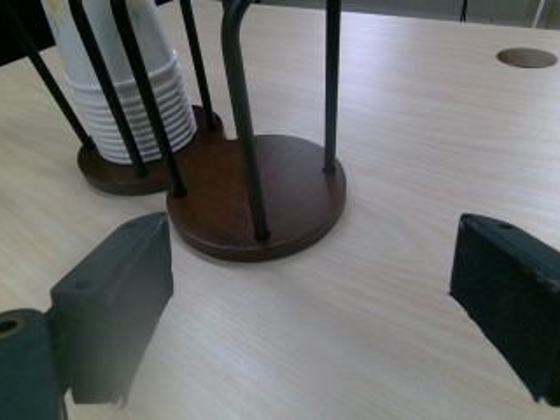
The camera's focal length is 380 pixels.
- front-most of the surface at column 217, row 391, the surface at column 294, row 277: The surface at column 217, row 391.
- estimated depth of the surface at column 28, row 272: 206 millimetres.
- farther one between the surface at column 419, row 392 and the surface at column 546, row 79: The surface at column 546, row 79.
